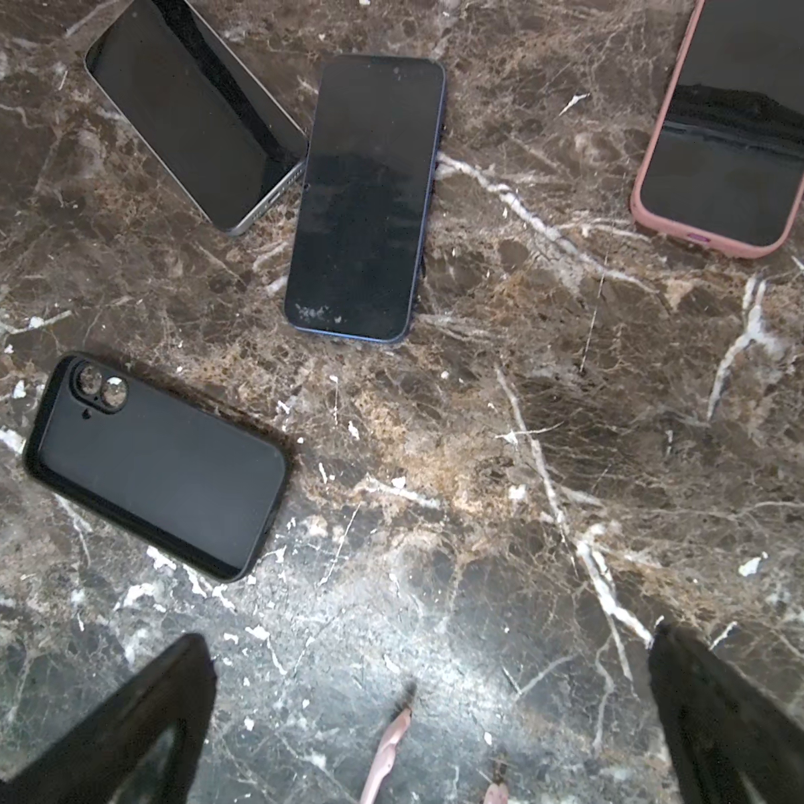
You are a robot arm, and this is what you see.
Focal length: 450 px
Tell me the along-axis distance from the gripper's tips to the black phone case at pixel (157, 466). 14.9 centimeters
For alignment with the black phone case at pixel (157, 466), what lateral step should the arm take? Left by 15.3 centimeters
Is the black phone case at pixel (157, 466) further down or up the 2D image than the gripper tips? Up
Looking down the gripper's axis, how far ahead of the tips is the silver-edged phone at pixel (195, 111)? 24.1 centimeters
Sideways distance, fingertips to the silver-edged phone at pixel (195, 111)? Left by 13.4 centimeters
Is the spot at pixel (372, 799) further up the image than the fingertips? No
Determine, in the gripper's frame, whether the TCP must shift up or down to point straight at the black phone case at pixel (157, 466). Down
